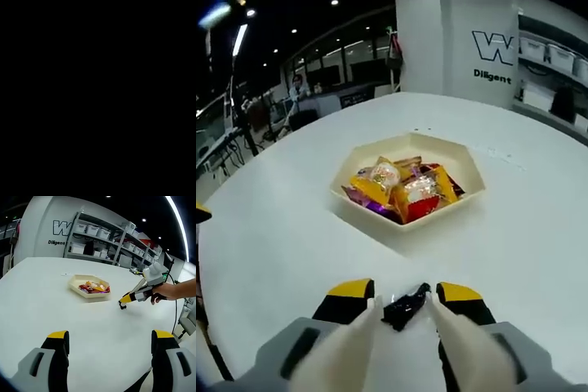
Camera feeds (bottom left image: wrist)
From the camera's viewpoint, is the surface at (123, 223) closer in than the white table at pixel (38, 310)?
No.
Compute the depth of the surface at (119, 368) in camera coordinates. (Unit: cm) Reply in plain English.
Seen from the camera, the surface at (119, 368) lies at a depth of 13.7 cm.
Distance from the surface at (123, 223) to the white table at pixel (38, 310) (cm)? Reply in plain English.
A string stretched from the white table at pixel (38, 310) to the surface at (123, 223) would measure 325.5 cm.
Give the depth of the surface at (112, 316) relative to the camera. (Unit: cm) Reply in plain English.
The z-distance from the camera to the surface at (112, 316) is 29.6 cm.
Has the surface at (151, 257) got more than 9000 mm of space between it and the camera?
No.
